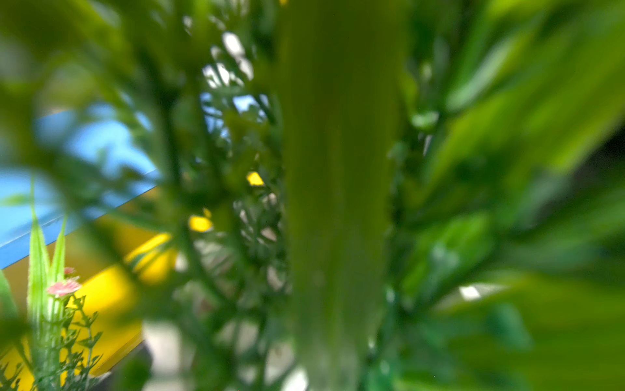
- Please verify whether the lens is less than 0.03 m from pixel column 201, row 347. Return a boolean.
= false
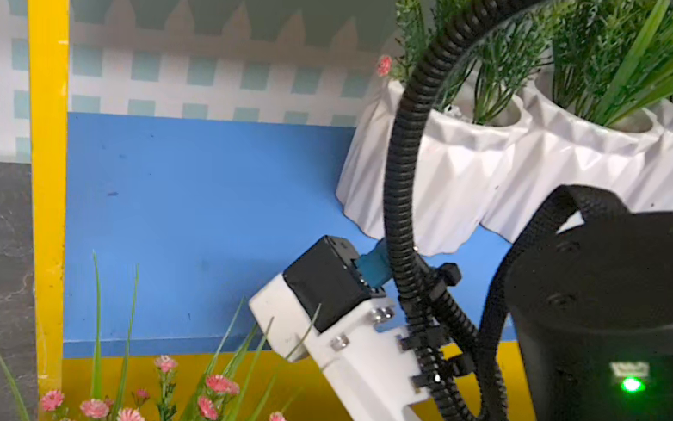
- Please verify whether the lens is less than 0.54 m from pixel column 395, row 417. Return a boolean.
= true
